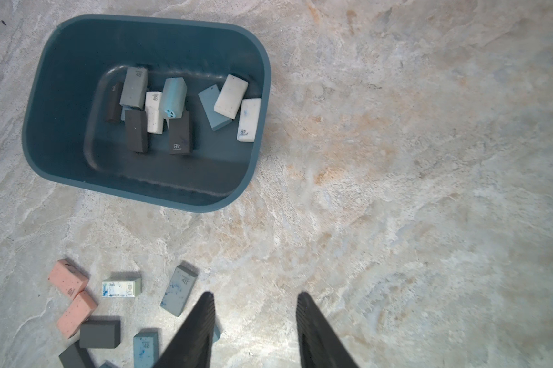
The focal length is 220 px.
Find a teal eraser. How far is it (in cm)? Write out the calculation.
Location: (218, 121)
Edge pixels: (206, 89), (223, 126)
Size in pixels = √((223 − 206)² + (126 − 89)²) = 41 px
Real size ≈ 4.7 cm
Distance = focal length × real size / size in pixels = 220 × 4.7 / 41 = 25.2 cm
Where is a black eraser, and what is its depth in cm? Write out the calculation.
Location: (100, 333)
Edge pixels: (80, 334), (120, 334)
Size in pixels = 120 − 80 = 40 px
Real size ≈ 4.7 cm
Distance = focal length × real size / size in pixels = 220 × 4.7 / 40 = 25.9 cm
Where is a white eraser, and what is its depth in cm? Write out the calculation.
Location: (235, 86)
Edge pixels: (223, 115), (239, 78)
Size in pixels = √((239 − 223)² + (115 − 78)²) = 40 px
Real size ≈ 4.5 cm
Distance = focal length × real size / size in pixels = 220 × 4.5 / 40 = 24.8 cm
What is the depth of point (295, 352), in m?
0.23
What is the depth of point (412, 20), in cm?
24.3
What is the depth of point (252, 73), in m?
0.24
